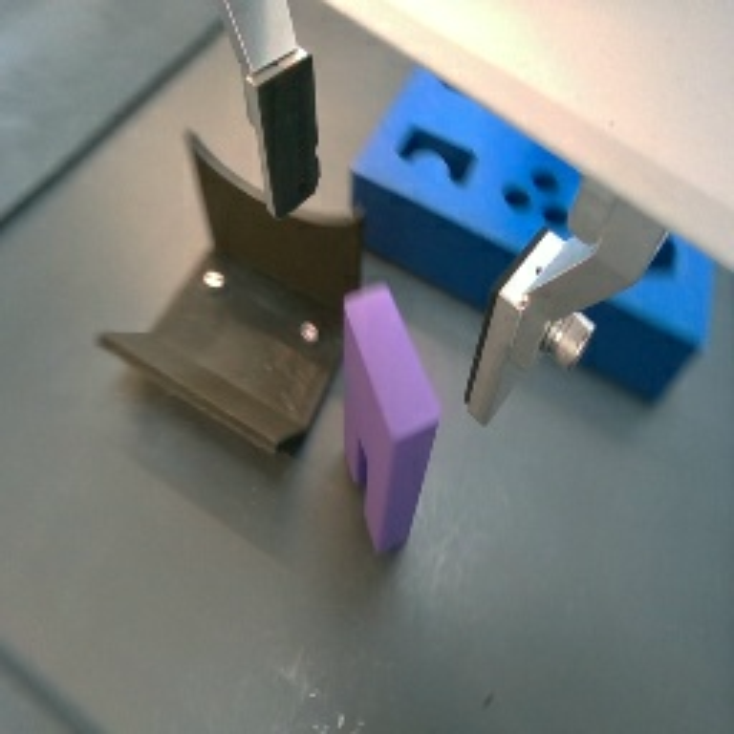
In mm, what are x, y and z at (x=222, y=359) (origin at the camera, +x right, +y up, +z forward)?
(-87, 3, 285)

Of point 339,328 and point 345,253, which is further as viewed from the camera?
point 339,328

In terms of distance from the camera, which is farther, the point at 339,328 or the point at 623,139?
the point at 339,328

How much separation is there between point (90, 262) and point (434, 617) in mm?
299

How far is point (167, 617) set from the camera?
22.5cm

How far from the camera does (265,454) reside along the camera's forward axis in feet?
0.872

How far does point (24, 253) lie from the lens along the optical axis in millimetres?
328

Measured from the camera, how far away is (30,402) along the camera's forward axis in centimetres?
27.5

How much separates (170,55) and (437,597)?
44.0cm

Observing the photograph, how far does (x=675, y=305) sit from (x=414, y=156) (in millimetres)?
189

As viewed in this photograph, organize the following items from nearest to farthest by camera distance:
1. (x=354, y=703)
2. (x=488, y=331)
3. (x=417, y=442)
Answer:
(x=488, y=331)
(x=417, y=442)
(x=354, y=703)

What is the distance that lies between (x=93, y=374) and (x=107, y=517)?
7.8cm

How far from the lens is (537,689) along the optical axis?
21.6 centimetres

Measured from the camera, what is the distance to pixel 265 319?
30.0 centimetres

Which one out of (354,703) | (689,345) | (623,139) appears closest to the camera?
(623,139)

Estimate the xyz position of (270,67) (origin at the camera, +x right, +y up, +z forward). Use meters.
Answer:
(-0.026, 0.068, 0.134)

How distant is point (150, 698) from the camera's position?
210mm

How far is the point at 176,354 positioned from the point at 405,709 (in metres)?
0.201

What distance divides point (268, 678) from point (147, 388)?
0.152 meters

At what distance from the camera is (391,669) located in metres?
0.218

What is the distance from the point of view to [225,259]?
12.70 inches

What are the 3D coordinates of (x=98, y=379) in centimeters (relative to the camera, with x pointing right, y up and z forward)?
(-16.6, -0.6, 28.4)

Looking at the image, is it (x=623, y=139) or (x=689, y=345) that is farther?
(x=689, y=345)
